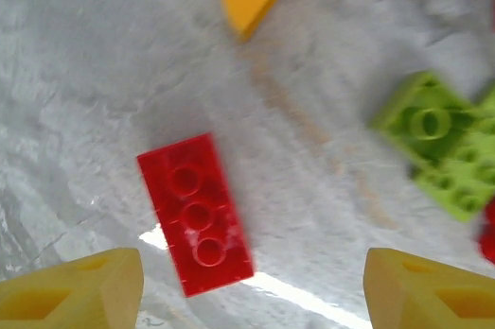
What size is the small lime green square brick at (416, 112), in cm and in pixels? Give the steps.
True span: about 3.6 cm
Edges: (393, 94), (457, 146)
Span in the image = sqrt((457 - 393)^2 + (146 - 94)^2) = 82 px
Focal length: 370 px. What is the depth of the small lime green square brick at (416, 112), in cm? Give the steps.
Depth = focal length * true span / span in the image = 370 * 3.6 / 82 = 16.2 cm
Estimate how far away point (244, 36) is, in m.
0.161
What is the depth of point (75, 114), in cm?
17.1
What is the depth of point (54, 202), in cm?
17.4
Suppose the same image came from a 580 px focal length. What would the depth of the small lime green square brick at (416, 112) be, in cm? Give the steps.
Depth = focal length * true span / span in the image = 580 * 3.6 / 82 = 25.5 cm
